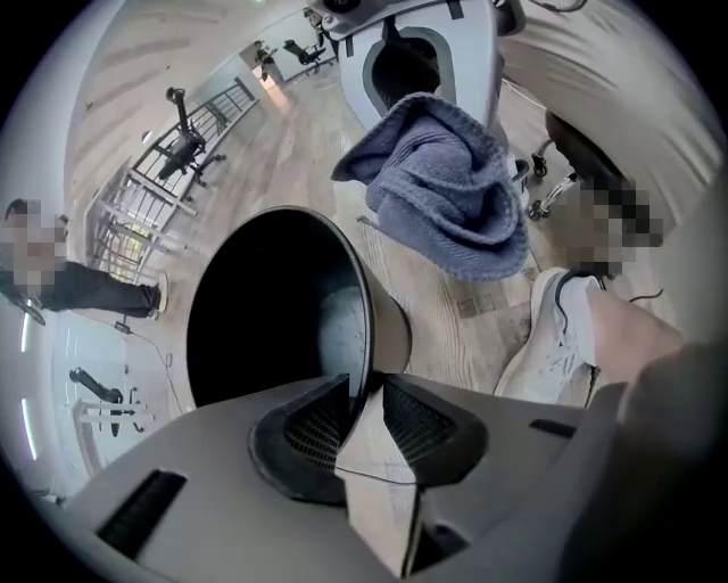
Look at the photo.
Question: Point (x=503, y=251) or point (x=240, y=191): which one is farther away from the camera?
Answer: Measured from the camera, the farther of point (x=503, y=251) and point (x=240, y=191) is point (x=240, y=191).

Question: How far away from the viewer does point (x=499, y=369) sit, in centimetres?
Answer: The estimated depth of point (x=499, y=369) from the camera is 23.9 cm.

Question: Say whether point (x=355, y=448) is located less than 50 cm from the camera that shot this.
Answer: Yep.

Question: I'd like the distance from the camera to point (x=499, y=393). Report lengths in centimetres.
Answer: From the viewpoint of this photo, point (x=499, y=393) is 21.4 cm away.

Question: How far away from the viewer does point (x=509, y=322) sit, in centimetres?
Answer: In camera coordinates, point (x=509, y=322) has a depth of 25.4 cm.

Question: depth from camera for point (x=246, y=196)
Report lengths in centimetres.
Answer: From the viewpoint of this photo, point (x=246, y=196) is 69.9 cm away.

